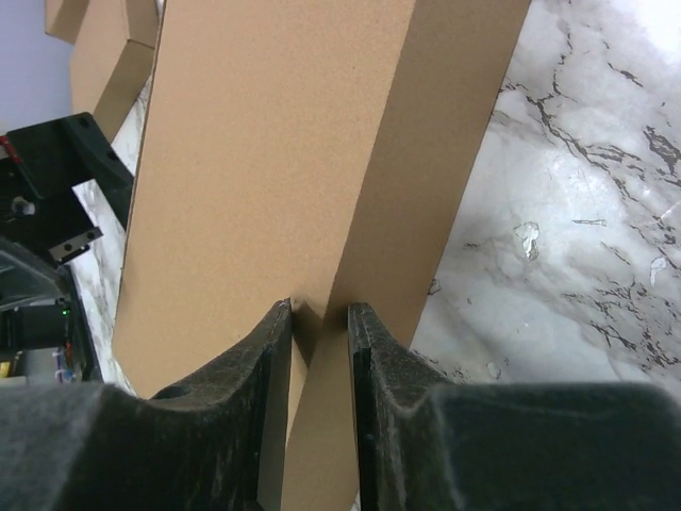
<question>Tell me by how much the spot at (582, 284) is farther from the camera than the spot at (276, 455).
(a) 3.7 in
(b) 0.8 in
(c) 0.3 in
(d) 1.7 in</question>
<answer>(d)</answer>
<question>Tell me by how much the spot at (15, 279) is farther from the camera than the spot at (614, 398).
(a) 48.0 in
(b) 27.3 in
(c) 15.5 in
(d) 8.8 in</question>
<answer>(d)</answer>
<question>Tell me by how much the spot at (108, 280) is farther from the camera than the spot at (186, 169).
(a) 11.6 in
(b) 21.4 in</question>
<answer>(a)</answer>
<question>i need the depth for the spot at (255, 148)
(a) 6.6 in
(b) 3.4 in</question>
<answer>(a)</answer>
